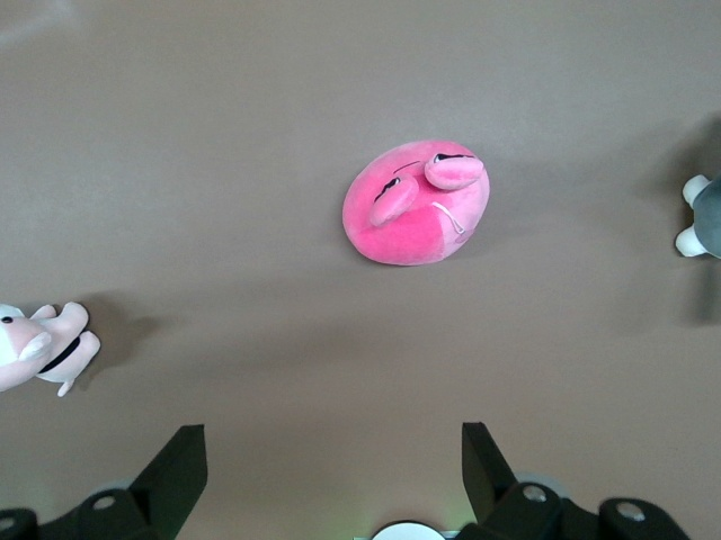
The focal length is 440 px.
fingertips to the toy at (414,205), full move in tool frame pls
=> right by 7.1 centimetres, then up by 9.6 centimetres, then forward by 33.8 centimetres
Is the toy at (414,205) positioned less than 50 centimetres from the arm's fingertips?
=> yes
